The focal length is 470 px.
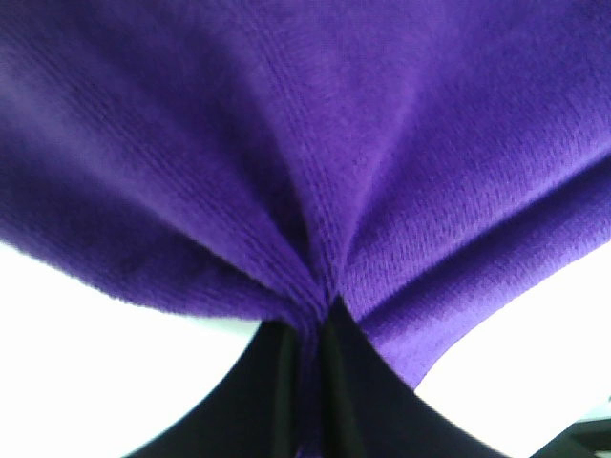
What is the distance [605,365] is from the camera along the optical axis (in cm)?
23.3

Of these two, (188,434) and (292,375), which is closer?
(188,434)

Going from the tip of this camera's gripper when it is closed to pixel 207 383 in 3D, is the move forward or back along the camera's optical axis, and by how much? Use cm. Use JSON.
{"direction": "forward", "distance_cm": 3.9}

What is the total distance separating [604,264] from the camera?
0.206 meters

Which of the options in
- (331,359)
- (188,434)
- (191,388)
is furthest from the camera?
(191,388)

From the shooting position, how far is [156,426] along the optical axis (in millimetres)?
159

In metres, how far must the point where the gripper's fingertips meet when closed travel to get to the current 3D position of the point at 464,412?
0.134

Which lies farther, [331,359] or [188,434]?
[331,359]

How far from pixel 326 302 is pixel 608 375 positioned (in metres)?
0.201

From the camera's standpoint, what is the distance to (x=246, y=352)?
9.0 cm

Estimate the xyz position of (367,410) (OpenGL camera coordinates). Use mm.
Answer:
(9, -30, -71)

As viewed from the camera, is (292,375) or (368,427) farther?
(292,375)

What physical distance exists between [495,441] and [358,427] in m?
0.196

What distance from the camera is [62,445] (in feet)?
0.492

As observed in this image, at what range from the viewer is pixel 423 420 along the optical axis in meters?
0.068

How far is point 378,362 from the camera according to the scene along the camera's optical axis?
87 millimetres

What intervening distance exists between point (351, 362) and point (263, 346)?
17mm

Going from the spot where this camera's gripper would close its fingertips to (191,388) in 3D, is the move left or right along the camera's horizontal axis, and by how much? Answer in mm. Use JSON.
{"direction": "left", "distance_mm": 38}

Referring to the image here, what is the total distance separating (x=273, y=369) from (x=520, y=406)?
18.8cm

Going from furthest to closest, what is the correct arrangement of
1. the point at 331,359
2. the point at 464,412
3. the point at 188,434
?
the point at 464,412 → the point at 331,359 → the point at 188,434

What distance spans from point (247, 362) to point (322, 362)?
0.016 metres

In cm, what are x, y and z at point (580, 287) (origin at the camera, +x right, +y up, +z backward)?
(12.1, -3.5, -20.8)

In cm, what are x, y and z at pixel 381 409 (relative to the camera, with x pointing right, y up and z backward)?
(1.2, -3.0, -7.1)

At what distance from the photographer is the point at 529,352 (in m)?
0.213

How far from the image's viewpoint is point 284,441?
2.50 inches

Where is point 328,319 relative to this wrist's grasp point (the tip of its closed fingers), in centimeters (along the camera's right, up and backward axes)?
(0.6, 0.7, 1.8)
